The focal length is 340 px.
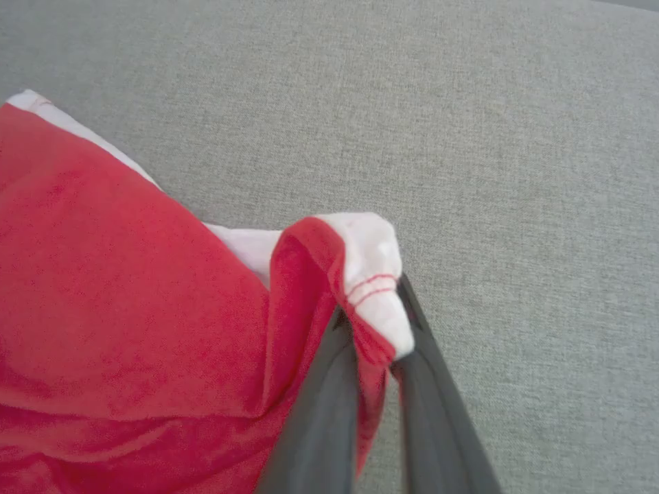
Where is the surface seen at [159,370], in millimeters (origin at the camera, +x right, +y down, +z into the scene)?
(-60, 44, 127)

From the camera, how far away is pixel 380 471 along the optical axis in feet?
0.424

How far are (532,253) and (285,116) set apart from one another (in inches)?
5.53

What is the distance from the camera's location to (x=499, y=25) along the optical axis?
0.654ft

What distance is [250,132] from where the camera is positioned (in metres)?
0.181

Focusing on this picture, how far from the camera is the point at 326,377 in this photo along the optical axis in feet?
0.221

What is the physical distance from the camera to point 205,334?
0.428 feet

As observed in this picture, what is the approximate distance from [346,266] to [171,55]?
7.84 inches

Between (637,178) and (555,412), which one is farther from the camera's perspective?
(637,178)

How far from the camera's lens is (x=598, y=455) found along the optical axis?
122mm

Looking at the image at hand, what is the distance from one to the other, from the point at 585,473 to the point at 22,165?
27.5 centimetres

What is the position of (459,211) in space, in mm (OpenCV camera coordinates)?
(62, -17, 156)

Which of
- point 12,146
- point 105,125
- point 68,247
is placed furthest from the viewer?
point 105,125

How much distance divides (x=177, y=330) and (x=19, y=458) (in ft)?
0.224

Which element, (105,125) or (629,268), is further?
(105,125)

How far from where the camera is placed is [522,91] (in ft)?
0.584

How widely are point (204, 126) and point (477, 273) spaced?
0.156 meters

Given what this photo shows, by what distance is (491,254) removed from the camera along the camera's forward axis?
0.487ft

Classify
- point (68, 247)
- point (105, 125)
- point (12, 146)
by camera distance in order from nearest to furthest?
point (68, 247) < point (12, 146) < point (105, 125)

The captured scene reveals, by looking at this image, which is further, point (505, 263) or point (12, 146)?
point (12, 146)

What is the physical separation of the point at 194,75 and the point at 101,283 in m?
0.126

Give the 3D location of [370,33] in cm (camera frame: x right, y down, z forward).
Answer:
(2.5, -12.8, 20.1)

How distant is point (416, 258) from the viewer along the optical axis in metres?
0.151
